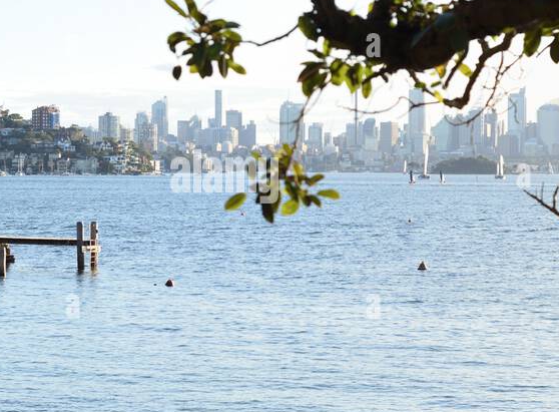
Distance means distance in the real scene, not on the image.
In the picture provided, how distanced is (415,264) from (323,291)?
1946 cm

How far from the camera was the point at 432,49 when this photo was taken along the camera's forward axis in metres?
3.24

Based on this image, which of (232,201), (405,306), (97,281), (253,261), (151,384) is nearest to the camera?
(232,201)

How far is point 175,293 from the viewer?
46291mm

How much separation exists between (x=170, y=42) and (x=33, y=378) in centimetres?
2289

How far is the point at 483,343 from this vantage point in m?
33.1

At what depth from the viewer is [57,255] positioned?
64152mm

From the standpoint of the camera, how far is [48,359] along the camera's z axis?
28.0m

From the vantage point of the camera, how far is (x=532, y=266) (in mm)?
67158

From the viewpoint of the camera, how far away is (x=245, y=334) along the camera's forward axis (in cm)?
3347

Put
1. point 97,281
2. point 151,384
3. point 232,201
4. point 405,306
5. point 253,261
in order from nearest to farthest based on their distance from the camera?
point 232,201 < point 151,384 < point 405,306 < point 97,281 < point 253,261

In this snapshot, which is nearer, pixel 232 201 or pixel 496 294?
pixel 232 201

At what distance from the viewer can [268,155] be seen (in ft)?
11.2

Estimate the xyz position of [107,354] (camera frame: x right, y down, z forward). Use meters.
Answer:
(-4.50, 3.88, 28.93)

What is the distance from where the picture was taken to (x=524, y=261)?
233ft

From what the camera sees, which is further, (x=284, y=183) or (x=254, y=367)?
(x=254, y=367)

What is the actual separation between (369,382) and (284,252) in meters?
50.2

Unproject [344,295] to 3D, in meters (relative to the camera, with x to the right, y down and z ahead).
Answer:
(2.72, 3.77, 47.23)

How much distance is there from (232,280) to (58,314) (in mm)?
16144

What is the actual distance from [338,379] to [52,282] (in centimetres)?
2616

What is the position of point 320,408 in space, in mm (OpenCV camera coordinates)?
(794, 3987, 21945)

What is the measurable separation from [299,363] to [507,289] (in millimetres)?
26495

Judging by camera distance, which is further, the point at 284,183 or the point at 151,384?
the point at 151,384
